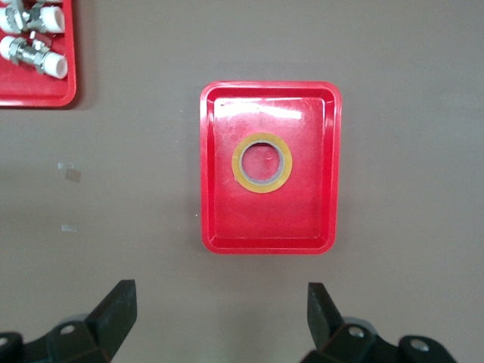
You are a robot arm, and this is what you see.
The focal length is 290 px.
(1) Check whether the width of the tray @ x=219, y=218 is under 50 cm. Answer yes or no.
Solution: Yes
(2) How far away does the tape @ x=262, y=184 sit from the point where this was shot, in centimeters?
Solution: That's 57.5 cm.
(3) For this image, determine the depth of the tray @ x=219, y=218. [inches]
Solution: The depth is 23.5 in.
